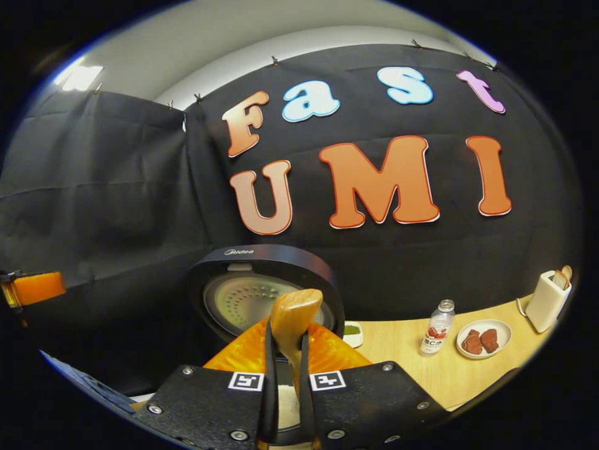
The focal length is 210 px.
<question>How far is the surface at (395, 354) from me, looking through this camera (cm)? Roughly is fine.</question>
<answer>40 cm</answer>
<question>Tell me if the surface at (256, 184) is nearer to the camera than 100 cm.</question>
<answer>Yes</answer>
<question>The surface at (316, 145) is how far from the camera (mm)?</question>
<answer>673 mm</answer>
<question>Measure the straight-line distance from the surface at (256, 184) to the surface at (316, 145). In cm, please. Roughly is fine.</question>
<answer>31 cm</answer>
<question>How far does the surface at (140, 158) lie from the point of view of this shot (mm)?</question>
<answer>674 mm</answer>
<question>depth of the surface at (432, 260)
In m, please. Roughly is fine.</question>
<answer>0.56 m</answer>
